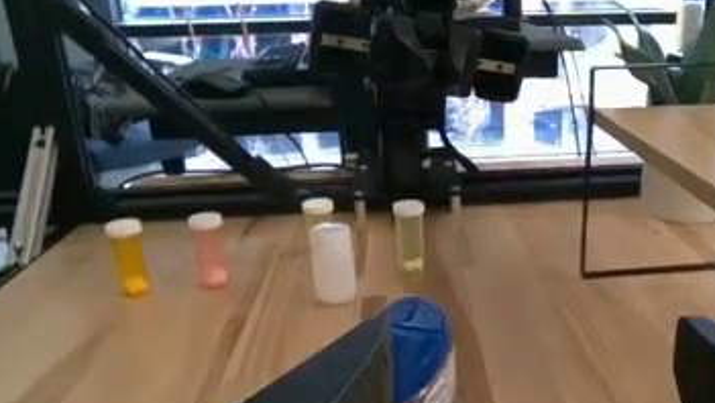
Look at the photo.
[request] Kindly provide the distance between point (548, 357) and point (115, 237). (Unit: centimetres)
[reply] Around 36.2 centimetres
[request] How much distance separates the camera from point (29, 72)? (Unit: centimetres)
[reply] Around 73.9 centimetres
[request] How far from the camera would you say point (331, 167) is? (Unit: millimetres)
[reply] Around 836 millimetres
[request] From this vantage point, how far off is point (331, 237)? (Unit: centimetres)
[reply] Around 53.6 centimetres
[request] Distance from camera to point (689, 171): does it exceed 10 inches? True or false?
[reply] True
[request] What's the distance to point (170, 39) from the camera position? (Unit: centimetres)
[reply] Around 379.0 centimetres
